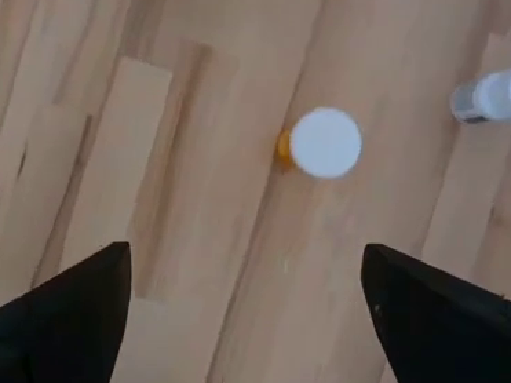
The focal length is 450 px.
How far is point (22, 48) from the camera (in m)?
0.34
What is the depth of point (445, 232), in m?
0.36
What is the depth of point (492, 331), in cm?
6.5
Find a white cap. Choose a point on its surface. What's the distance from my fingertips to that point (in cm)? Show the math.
Where the fingertips would meet: pixel (256, 268), depth: about 11.0 cm
White cap: pixel (327, 137), depth: about 28.4 cm
Forward = object depth - fingertip depth = 28.4 - 11.0 = 17.4 cm
Right of the fingertips: about 6.1 cm
Down from the fingertips: about -5.3 cm
Distance = sqrt(forward^2 + right^2 + down^2) = sqrt(17.4^2 + 6.1^2 + (-5.3)^2) = 19.2 cm
